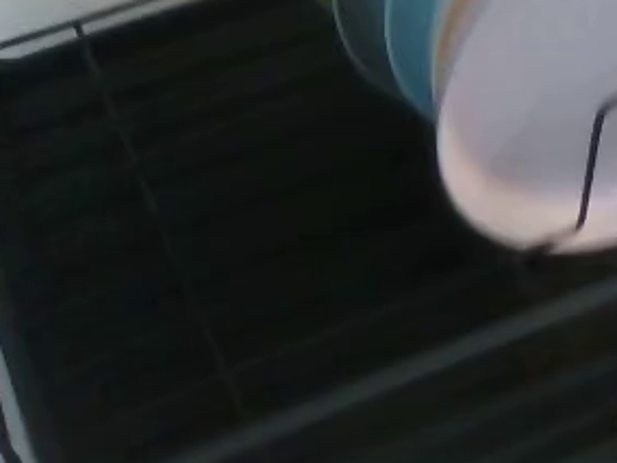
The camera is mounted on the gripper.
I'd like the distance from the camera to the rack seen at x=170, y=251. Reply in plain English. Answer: 546 millimetres or so.
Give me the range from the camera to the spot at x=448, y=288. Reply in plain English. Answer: 517 millimetres, roughly.
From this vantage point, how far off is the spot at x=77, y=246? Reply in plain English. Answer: 553 millimetres, roughly.
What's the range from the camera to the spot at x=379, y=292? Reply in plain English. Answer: Somewhere near 521 millimetres.
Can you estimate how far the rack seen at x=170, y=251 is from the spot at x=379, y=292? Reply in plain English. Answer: About 90 millimetres, straight-line.
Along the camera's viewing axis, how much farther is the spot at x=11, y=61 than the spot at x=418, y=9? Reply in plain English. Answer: Approximately 194 millimetres.
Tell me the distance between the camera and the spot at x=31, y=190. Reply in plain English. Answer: Depth: 578 millimetres.
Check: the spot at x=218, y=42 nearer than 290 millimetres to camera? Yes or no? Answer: No
